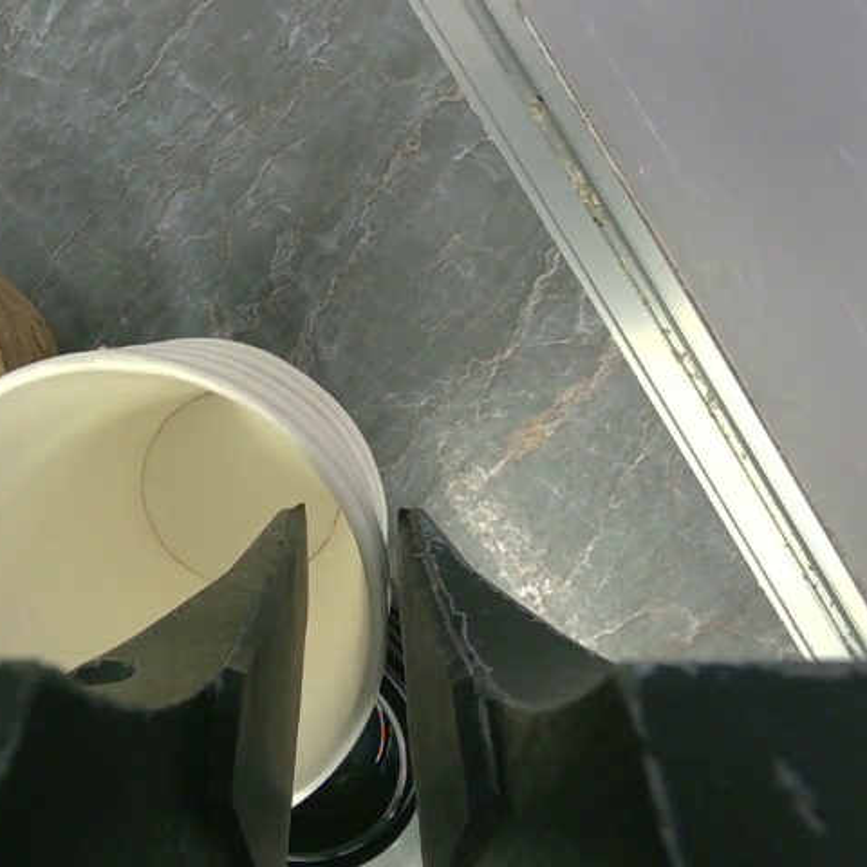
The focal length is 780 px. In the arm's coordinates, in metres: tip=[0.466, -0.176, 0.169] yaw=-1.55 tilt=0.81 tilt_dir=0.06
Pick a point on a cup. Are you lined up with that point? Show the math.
Cup: pixel (94, 486)
Spot straight below the gripper: (370, 446)
Gap right in the picture ≈ -0.060 m
Gap up in the picture ≈ 0.003 m
Picture right, in the arm's axes = (cos(yaw), sin(yaw)) = (cos(-1.55), sin(-1.55)) = (0.021, -1.000)
Picture up, in the arm's axes = (-sin(yaw), cos(yaw)) = (1.000, 0.021)
Move = gap right * picture right + gap up * picture up = -0.060 * (0.021, -1.000) + 0.003 * (1.000, 0.021) = (0.002, 0.060) m
Goal = tip + move = (0.466, -0.176) + (0.002, 0.060) = (0.468, -0.116) m
Distance to move = sqrt(0.002^2 + 0.060^2) = 0.060 m
Lined up (within 0.02 m)? 0.060 >= 0.02, so no
